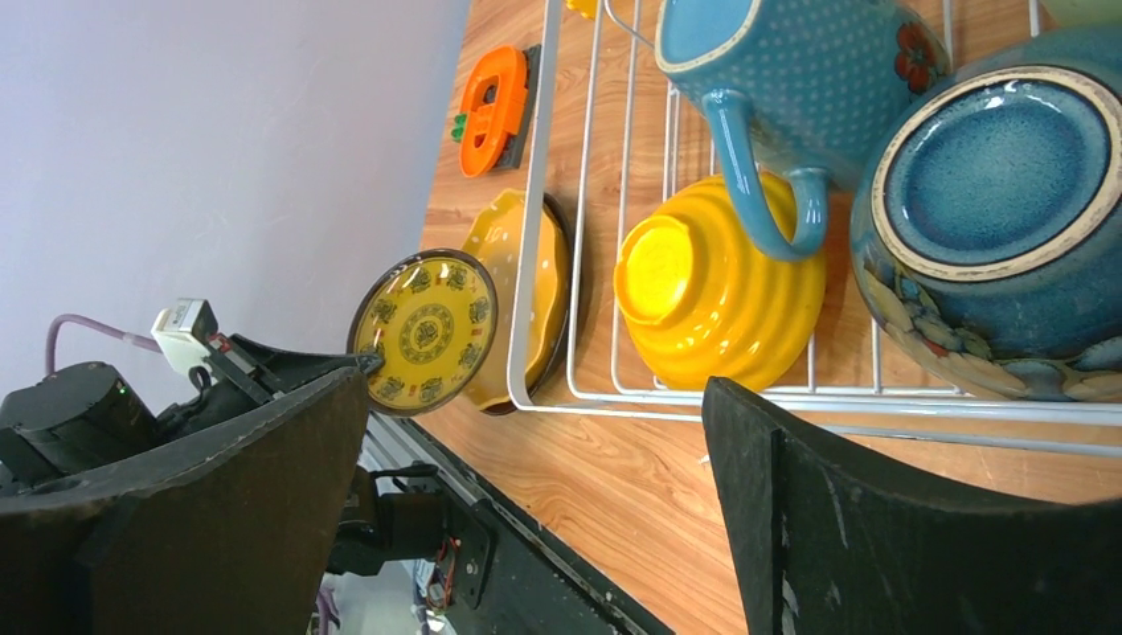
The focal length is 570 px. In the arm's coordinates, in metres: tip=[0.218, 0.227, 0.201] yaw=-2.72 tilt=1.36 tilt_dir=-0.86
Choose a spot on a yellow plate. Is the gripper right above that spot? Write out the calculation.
Yellow plate: at (426, 314)
Where the gripper would land: (883, 434)
Error right in the image ≈ -0.324 m
Error up in the image ≈ 0.133 m
Image right, in the arm's axes = (cos(yaw), sin(yaw)) = (cos(-2.72), sin(-2.72)) = (-0.912, -0.409)
Image up, in the arm's axes = (-sin(yaw), cos(yaw)) = (0.409, -0.912)
Move = error right * image right + error up * image up = -0.324 * (-0.912, -0.409) + 0.133 * (0.409, -0.912) = (0.350, 0.011) m
Target = tip + move = (0.218, 0.227) + (0.350, 0.011) = (0.568, 0.238) m
Distance to move = sqrt(0.350^2 + 0.011^2) = 0.350 m
Lined up (within 0.02 m)? 0.350 >= 0.02, so no
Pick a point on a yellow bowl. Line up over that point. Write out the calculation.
Yellow bowl: at (719, 304)
Where the gripper would land: (883, 434)
Error right in the image ≈ -0.031 m
Error up in the image ≈ 0.058 m
Image right, in the arm's axes = (cos(yaw), sin(yaw)) = (cos(-2.72), sin(-2.72)) = (-0.912, -0.409)
Image up, in the arm's axes = (-sin(yaw), cos(yaw)) = (0.409, -0.912)
Move = error right * image right + error up * image up = -0.031 * (-0.912, -0.409) + 0.058 * (0.409, -0.912) = (0.052, -0.040) m
Target = tip + move = (0.218, 0.227) + (0.052, -0.040) = (0.270, 0.187) m
Distance to move = sqrt(0.052^2 + (-0.040)^2) = 0.066 m
Lined up before the move (within 0.02 m)? 0.066 >= 0.02, so no
